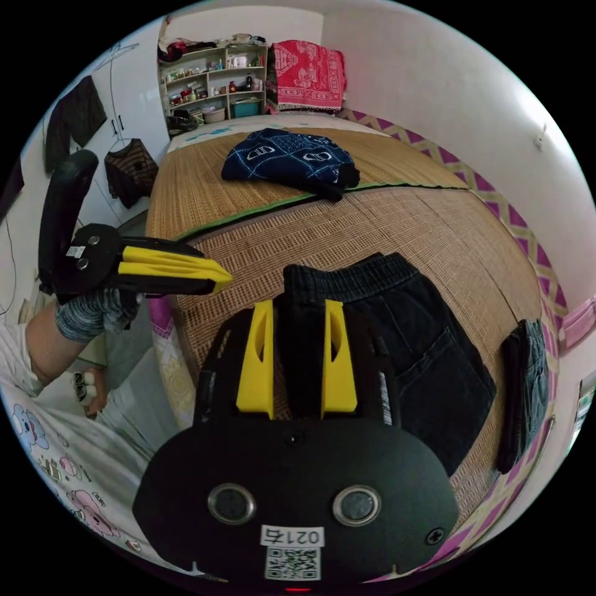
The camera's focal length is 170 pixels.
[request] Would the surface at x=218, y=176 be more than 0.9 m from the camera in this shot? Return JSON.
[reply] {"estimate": false}
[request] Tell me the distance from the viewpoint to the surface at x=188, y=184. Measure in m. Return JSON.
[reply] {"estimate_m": 0.404}
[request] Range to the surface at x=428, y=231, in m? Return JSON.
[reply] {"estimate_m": 0.389}
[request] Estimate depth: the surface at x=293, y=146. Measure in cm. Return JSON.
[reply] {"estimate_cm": 37.3}
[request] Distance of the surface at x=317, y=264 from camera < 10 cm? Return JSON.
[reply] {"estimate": false}
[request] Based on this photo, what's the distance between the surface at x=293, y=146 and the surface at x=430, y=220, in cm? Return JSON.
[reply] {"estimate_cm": 46.3}
